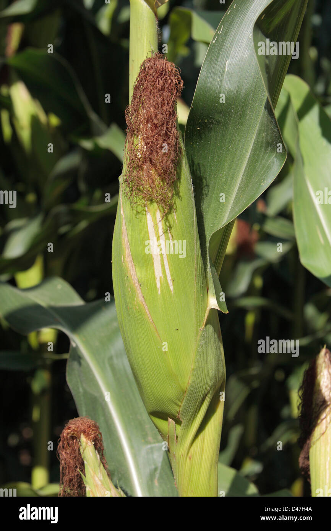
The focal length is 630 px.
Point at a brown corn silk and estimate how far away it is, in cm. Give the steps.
Position in the image: (152, 133)
Edges: (143, 205), (157, 52)
Span in pixels = √((157 − 143)² + (205 − 52)²) = 154 px
Actual span ≈ 10.5 cm
Depth = focal length × actual span / span in pixels = 630 × 10.5 / 154 = 43.0 cm
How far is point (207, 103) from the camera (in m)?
0.458
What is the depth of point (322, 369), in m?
0.522
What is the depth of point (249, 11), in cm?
45.4
